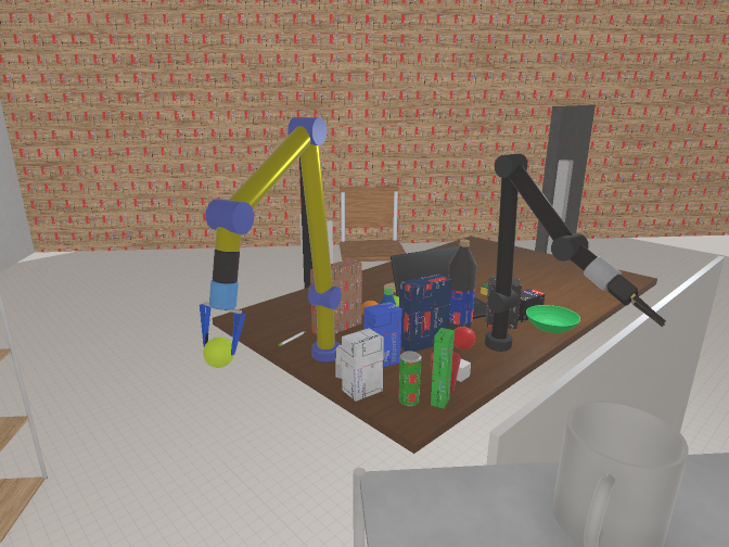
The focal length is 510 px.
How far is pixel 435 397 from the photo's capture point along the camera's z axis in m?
1.285

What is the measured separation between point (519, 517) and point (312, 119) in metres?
1.000

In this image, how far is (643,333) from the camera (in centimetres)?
148.0

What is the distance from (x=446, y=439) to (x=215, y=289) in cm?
160.4

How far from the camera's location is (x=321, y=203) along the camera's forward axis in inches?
52.28

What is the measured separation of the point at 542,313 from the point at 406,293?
57.5 cm

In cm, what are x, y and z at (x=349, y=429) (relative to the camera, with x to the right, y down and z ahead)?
(-6.9, 72.8, 236.4)

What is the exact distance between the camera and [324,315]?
146.3cm

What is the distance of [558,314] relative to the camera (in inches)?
69.94

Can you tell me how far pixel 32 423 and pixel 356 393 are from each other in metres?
1.455

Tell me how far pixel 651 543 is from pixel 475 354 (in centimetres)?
114.0

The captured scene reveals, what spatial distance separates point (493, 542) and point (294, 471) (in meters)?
1.802

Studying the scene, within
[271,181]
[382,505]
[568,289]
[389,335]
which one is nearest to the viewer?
[382,505]

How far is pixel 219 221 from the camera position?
1014mm

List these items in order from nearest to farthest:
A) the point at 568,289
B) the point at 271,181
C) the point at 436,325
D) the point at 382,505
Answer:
the point at 382,505 → the point at 271,181 → the point at 436,325 → the point at 568,289

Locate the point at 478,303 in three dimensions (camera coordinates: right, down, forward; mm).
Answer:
(425, 111, 1896)

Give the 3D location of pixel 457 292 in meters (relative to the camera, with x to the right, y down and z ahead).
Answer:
(0.296, 0.061, 1.626)

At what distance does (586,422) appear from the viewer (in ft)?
1.572

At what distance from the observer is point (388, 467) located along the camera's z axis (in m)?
2.128

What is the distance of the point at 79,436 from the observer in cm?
228.4

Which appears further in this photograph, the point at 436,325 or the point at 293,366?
the point at 436,325

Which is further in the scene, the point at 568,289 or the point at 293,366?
the point at 568,289
